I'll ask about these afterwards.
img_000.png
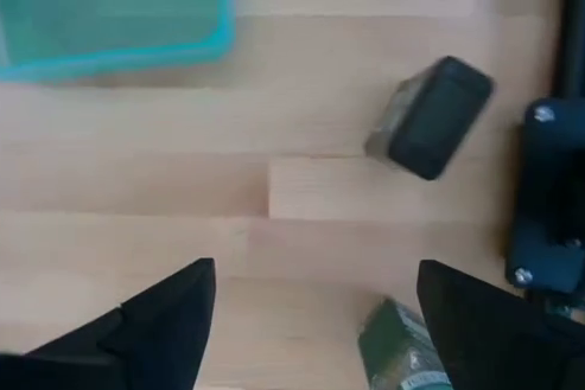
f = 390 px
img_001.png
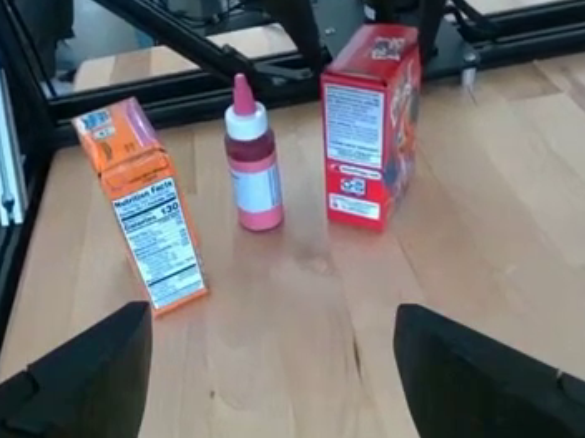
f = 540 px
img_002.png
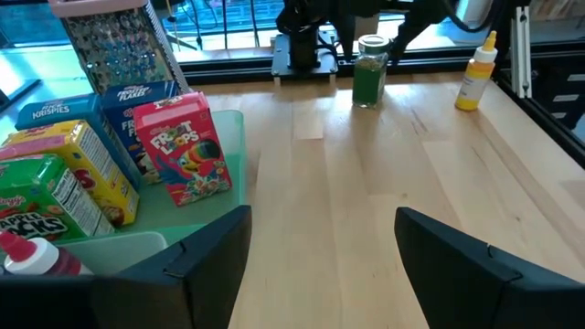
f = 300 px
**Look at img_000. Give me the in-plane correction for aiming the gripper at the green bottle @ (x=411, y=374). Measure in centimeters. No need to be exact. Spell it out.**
Right: six centimetres, down: ten centimetres

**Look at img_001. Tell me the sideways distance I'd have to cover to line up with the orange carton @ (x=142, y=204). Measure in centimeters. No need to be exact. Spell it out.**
Left: six centimetres

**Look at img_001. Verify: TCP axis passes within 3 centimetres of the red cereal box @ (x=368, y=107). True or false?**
False

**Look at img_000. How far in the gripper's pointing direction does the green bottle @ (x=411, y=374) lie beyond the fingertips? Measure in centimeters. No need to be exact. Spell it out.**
Seven centimetres

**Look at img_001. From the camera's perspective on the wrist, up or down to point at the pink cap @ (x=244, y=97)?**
Up

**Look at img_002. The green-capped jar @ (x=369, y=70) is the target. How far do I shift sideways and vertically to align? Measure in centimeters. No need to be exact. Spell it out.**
Right: ten centimetres, up: four centimetres

